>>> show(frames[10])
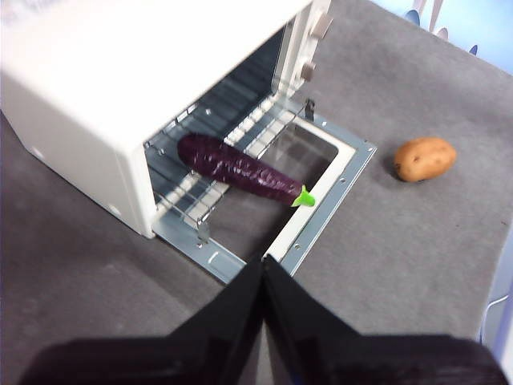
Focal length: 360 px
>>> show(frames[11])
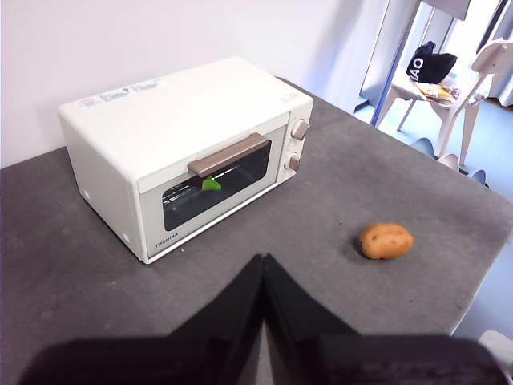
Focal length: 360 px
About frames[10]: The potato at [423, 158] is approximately 0.06 m in width.
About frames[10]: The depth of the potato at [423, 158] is 0.52 m.
